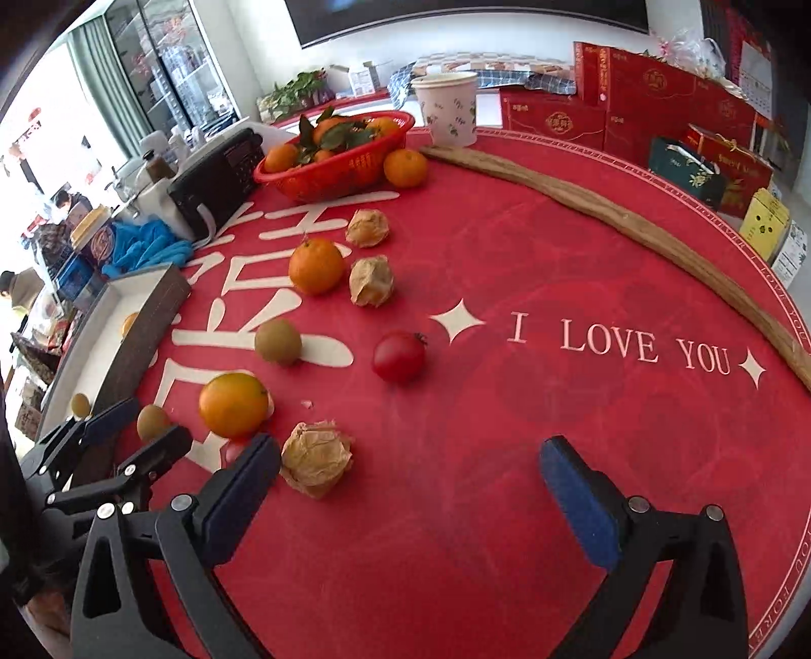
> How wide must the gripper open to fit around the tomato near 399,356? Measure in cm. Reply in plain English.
Width-wise, the tomato near 399,356 comes in at 2.4 cm.
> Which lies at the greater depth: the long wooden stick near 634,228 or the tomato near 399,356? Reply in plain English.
Given the long wooden stick near 634,228 and the tomato near 399,356, the farther one from the lens is the long wooden stick.
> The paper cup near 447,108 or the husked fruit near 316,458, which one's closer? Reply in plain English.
Comparing the husked fruit near 316,458 with the paper cup near 447,108, the nearer to the camera is the husked fruit.
